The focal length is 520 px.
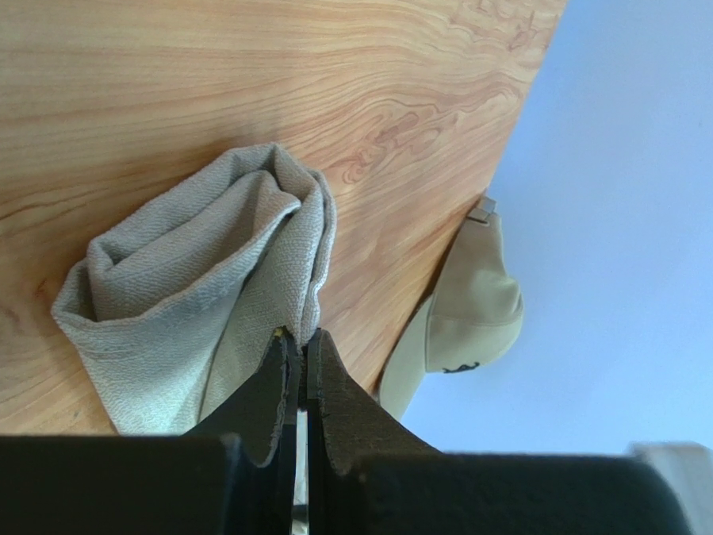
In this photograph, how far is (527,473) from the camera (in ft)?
0.109

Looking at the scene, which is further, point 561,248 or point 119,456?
point 561,248

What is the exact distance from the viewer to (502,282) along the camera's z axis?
55.8 cm

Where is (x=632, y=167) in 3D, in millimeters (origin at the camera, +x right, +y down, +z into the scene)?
(306, -112, 608)

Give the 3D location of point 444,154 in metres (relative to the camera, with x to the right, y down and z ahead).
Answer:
(0.064, -0.083, 0.390)

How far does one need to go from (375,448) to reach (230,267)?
0.074 m

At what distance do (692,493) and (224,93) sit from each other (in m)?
0.206

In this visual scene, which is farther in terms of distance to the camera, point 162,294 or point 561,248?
point 561,248

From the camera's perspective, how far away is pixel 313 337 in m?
0.133

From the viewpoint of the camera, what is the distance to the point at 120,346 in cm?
12.4

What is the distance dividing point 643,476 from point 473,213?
578 mm

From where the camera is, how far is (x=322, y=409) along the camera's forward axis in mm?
88

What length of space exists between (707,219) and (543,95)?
0.224 metres

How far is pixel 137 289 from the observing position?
12.5cm

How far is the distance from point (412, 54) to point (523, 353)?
56.7 cm

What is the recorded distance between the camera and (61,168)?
0.347 feet

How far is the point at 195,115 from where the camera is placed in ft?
0.447

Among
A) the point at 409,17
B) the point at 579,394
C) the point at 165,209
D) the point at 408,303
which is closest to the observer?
the point at 165,209

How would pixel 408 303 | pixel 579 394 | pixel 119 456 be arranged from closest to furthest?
pixel 119 456, pixel 408 303, pixel 579 394

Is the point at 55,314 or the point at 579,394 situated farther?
the point at 579,394

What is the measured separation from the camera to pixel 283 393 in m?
0.095

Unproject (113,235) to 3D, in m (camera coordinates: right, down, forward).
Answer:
(-0.061, -0.008, 0.124)

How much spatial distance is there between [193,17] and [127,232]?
55mm
